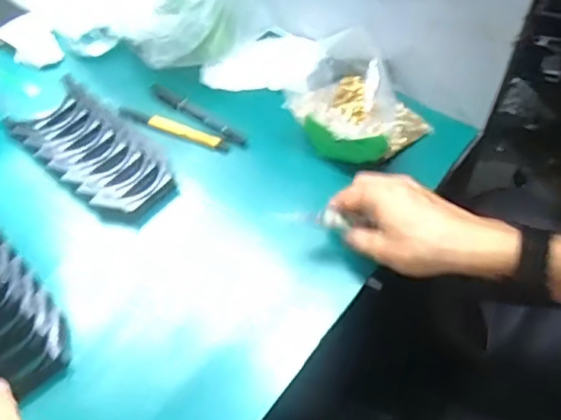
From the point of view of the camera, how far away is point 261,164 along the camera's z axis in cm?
61.4

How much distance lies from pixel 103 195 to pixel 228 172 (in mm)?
128

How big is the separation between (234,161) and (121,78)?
18.4cm

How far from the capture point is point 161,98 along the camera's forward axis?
0.663 m

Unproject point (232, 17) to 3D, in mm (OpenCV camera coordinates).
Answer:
(-53, -212, 653)

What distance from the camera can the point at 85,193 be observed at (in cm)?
58.6

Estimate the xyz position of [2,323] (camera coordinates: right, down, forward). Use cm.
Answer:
(-23.8, 9.8, 50.8)

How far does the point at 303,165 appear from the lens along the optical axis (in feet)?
1.989

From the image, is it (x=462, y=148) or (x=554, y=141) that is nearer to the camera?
(x=462, y=148)

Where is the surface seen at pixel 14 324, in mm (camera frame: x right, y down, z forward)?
(-228, 98, 508)

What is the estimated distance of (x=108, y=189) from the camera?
22.71 inches

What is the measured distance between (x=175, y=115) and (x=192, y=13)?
110 millimetres

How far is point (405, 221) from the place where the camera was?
45.0cm

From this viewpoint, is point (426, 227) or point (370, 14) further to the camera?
point (370, 14)

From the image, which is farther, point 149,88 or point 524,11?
point 149,88

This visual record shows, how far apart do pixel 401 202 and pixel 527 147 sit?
2.937 feet

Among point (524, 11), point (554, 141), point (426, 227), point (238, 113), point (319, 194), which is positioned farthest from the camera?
point (554, 141)

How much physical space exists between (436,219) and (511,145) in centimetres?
87.4

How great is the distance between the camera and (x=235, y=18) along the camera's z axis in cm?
65.5

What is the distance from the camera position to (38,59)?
703 mm

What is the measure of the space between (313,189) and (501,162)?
74.8 cm

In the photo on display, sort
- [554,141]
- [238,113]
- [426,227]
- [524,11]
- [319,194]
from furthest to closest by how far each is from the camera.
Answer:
[554,141] > [238,113] > [319,194] > [524,11] > [426,227]

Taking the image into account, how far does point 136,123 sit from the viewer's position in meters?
0.646
